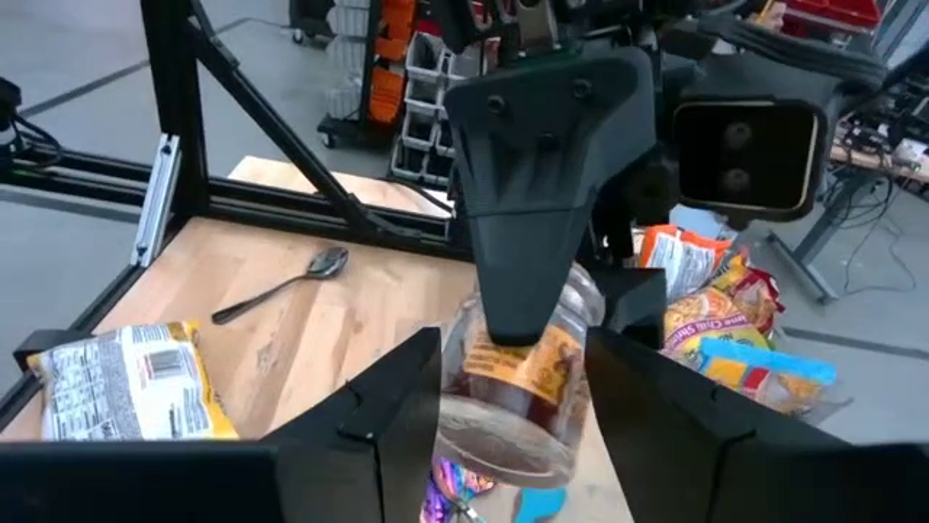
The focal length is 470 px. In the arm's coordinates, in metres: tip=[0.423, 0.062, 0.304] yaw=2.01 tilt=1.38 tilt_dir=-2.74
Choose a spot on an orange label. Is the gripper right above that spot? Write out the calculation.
Orange label: at (533, 368)
Going straight down, the gripper lands at: (512, 344)
Gap right in the picture: about 0.004 m
Gap up in the picture: about -0.008 m
Picture right, in the arm's axes = (cos(yaw), sin(yaw)) = (cos(2.01), sin(2.01)) = (-0.425, 0.905)
Picture up, in the arm's axes = (-sin(yaw), cos(yaw)) = (-0.905, -0.425)
Move = gap right * picture right + gap up * picture up = 0.004 * (-0.425, 0.905) + (-0.008) * (-0.905, -0.425) = (0.006, 0.007) m
New position = tip + move = (0.423, 0.062) + (0.006, 0.007) = (0.429, 0.069) m
Length of the move = sqrt(0.006^2 + 0.007^2) = 0.009 m
Lined up (within 0.02 m)? 0.009 < 0.02, so yes
